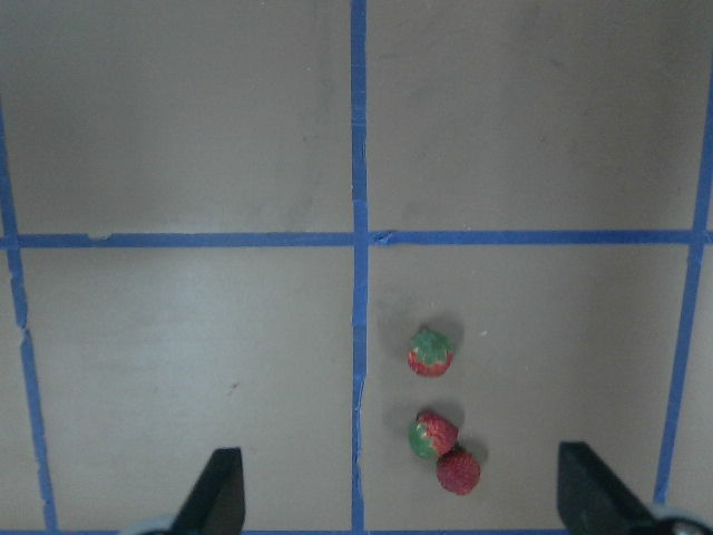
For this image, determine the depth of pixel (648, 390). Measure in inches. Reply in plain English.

Pixel (648, 390) sits about 15.1 inches away.

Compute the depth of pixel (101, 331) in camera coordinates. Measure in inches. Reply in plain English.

Around 14.6 inches.

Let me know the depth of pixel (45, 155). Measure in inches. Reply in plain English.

It's about 13.6 inches away.

